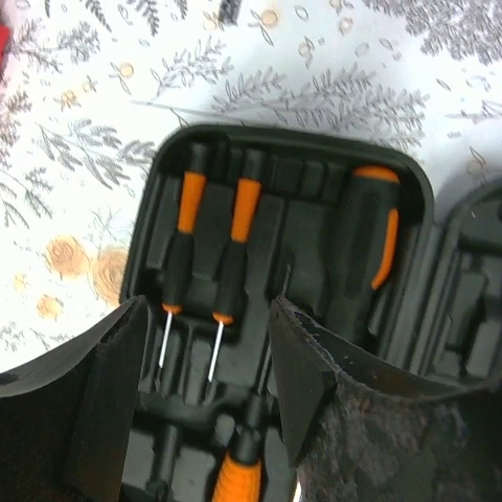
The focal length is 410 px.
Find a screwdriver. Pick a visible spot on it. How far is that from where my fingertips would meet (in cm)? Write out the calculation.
Where the fingertips would meet: pixel (206, 307), depth ≈ 14.9 cm
Screwdriver: pixel (359, 256), depth ≈ 19.7 cm
Ahead = object depth − fingertip depth = 19.7 − 14.9 = 4.8 cm
Right of the fingertips ≈ 7.3 cm
Down from the fingertips ≈ -1.8 cm
Total distance = √(ahead² + right² + down²) = √(4.8² + 7.3² + (-1.8)²) = 8.9 cm
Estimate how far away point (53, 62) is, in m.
0.255
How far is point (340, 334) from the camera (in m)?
0.207
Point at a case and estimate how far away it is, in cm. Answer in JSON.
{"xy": [452, 316], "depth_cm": 20.2}
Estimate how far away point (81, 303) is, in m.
0.272
